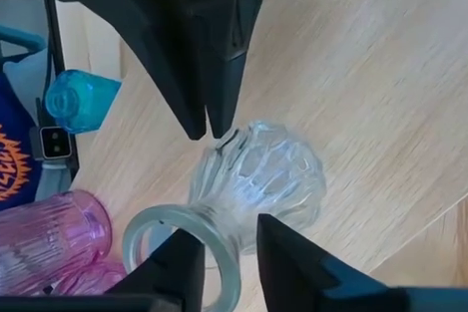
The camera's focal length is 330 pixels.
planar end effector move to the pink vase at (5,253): 12.8cm to the left, 5.8cm down.
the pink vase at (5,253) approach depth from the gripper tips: 6.7cm.
